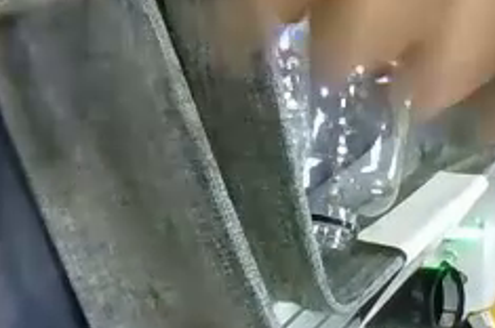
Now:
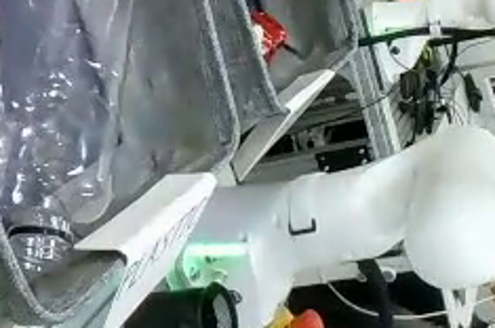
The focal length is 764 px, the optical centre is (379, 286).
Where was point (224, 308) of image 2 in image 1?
[453, 289]
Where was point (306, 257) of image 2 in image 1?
out of view
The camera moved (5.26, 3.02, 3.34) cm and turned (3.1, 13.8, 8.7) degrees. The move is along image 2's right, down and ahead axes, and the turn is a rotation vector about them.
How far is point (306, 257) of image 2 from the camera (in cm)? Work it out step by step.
Same point in image 1: out of view, so can't triangulate
Estimated depth ≈ 92.3 cm
